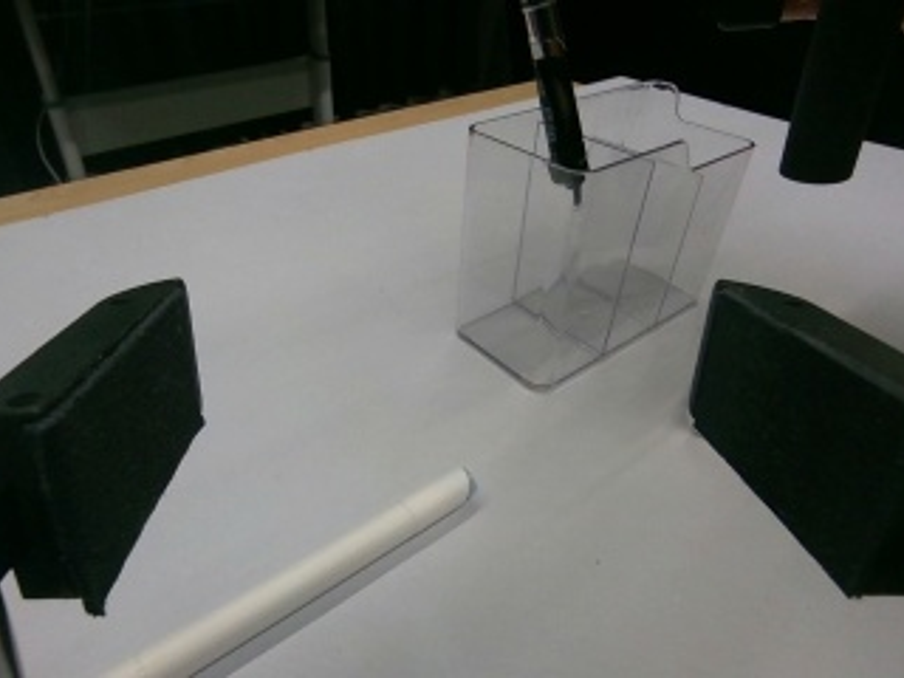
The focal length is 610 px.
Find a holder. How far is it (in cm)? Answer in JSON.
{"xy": [589, 261], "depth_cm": 23.4}
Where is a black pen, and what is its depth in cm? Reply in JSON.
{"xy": [552, 35], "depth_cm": 22.4}
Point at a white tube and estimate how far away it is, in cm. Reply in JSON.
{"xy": [221, 631], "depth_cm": 17.6}
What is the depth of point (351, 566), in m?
0.195
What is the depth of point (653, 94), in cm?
30.2
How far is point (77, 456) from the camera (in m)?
0.067
